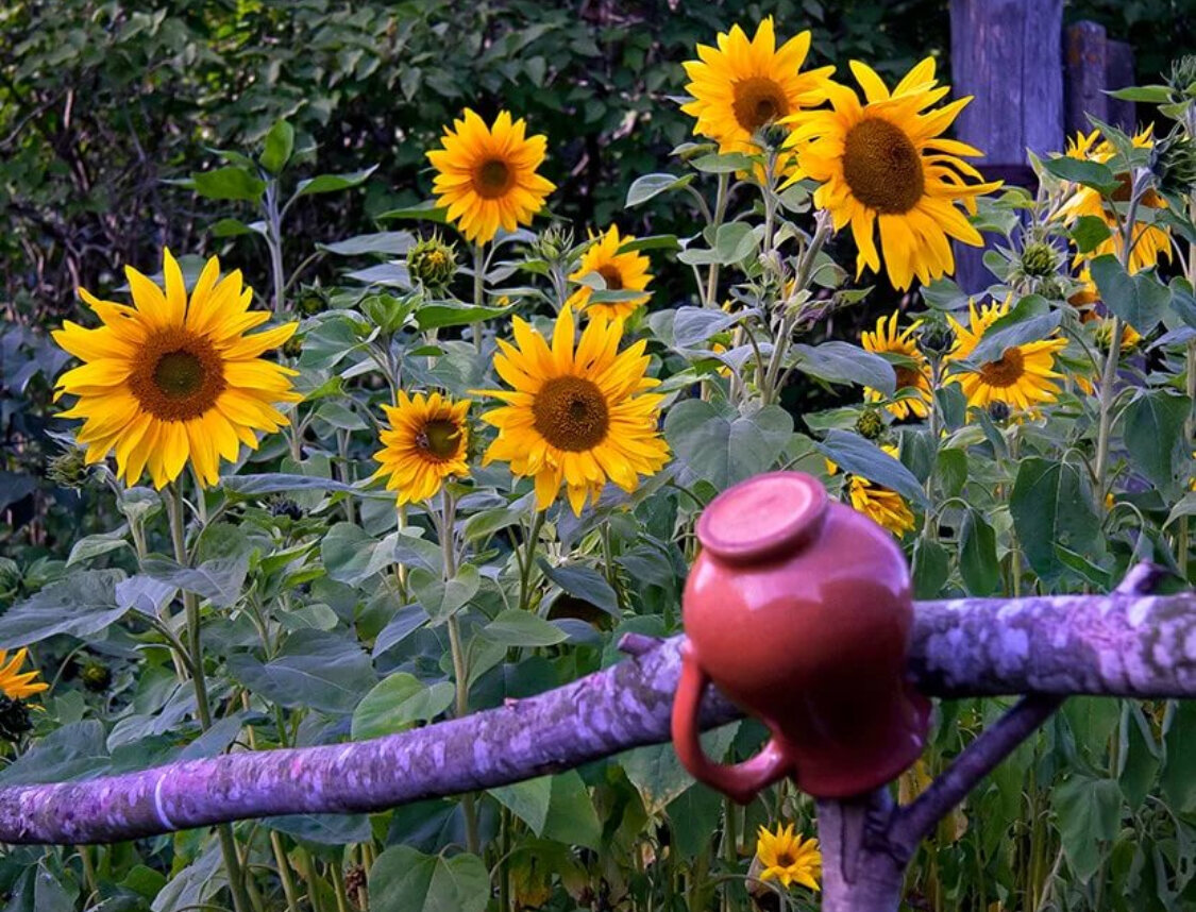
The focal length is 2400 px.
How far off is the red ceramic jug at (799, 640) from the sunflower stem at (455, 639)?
0.84 m
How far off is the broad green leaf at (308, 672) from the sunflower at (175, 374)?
0.32 m
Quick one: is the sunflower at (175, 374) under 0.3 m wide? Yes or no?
yes
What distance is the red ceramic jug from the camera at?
1.45 m
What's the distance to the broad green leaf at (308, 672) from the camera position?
2.26 m
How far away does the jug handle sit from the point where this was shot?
1.49 m
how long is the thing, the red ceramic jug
0.20 m
